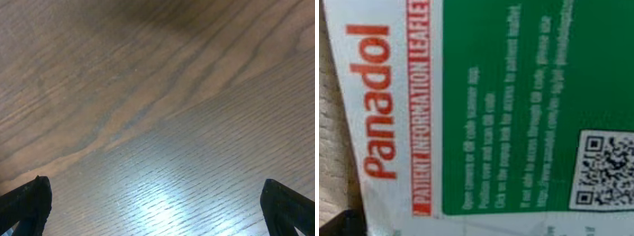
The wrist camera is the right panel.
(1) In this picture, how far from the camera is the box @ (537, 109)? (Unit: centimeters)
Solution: Maybe 6.4cm.
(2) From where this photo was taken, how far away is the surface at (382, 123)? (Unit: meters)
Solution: The surface at (382, 123) sits about 0.066m away.
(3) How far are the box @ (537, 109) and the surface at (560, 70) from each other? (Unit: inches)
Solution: ~0.3in
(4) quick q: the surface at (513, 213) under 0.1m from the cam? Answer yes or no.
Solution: yes
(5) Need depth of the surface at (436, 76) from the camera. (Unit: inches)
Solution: Somewhere near 2.4in.
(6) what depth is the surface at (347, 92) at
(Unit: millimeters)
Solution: Somewhere near 63mm.
